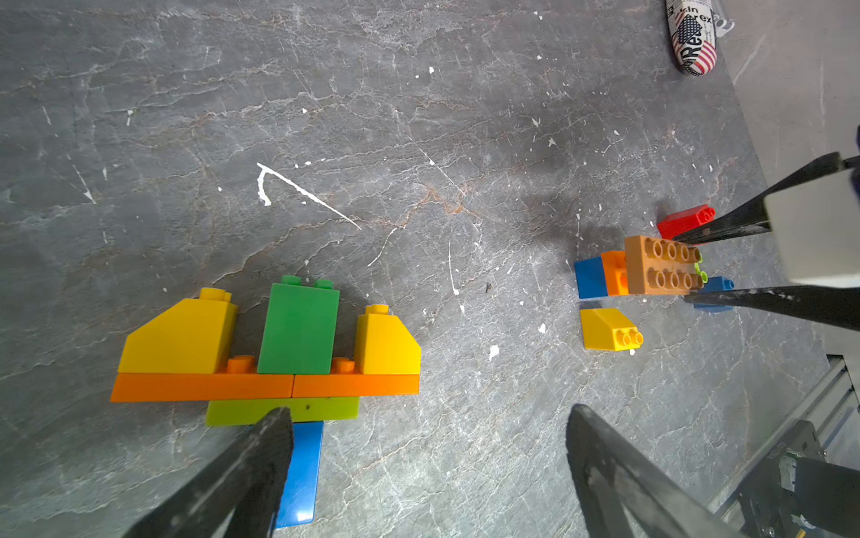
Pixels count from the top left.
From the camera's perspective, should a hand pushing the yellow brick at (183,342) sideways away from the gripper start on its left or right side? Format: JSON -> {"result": "right"}
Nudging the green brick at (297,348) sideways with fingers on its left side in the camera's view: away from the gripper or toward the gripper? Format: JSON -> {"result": "toward the gripper"}
